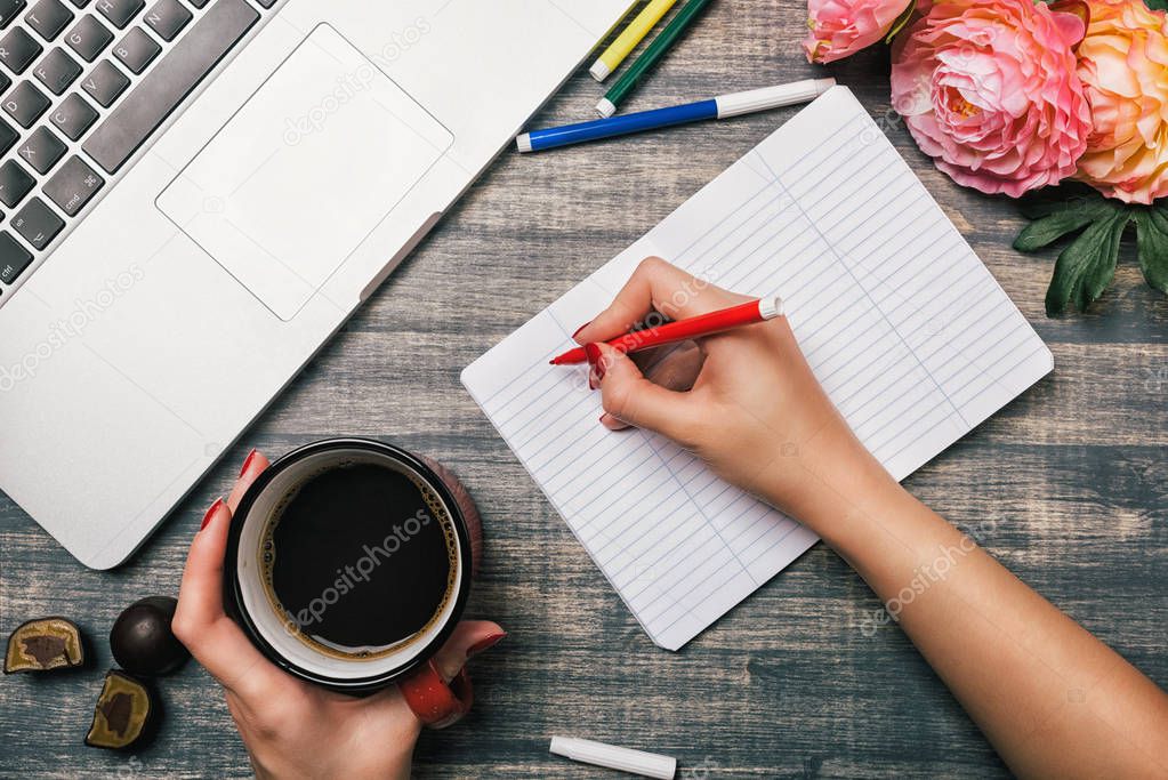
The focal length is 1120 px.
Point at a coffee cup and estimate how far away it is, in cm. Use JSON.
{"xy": [356, 569], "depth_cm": 42.8}
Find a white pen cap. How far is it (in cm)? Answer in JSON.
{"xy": [771, 97], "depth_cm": 50.2}
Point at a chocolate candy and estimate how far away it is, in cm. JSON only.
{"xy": [147, 637], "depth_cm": 47.6}
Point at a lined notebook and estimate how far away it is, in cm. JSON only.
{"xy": [846, 324], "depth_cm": 49.9}
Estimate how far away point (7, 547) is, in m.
0.502
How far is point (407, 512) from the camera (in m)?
0.424
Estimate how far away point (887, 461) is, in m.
0.493
